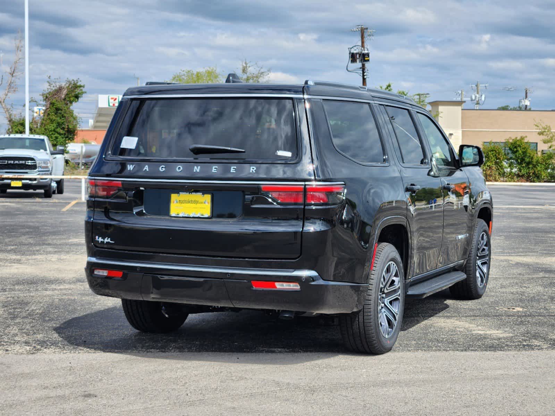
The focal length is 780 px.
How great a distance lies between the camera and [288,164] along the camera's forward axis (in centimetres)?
500

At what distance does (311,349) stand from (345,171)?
56.1 inches

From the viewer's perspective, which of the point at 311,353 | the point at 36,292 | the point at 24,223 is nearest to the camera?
the point at 311,353

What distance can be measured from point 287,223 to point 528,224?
43.0 feet

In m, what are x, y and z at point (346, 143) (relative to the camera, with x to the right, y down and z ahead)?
(0.49, -0.46, 5.46)

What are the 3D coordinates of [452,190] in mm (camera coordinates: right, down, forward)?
(1579, -155, 7023)

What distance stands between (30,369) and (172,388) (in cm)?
108

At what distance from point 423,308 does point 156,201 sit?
11.1ft

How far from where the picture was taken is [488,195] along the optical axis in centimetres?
824

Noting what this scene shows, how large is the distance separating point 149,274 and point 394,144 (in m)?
2.24

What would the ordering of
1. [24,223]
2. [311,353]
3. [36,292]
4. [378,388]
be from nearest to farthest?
1. [378,388]
2. [311,353]
3. [36,292]
4. [24,223]

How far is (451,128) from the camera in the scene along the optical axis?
64812 mm

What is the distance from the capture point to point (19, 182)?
2294cm

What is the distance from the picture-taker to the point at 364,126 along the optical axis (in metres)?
5.81

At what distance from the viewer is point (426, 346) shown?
589 centimetres

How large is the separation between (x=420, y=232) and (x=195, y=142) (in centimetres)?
206

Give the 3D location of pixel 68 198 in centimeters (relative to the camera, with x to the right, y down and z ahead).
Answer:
(-642, -28, 2388)

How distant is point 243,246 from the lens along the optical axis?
4980 millimetres

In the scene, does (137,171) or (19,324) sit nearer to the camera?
(137,171)

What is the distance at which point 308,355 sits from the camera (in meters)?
5.57

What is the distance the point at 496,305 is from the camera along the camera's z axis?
7.61 meters

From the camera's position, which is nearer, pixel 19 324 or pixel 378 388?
pixel 378 388
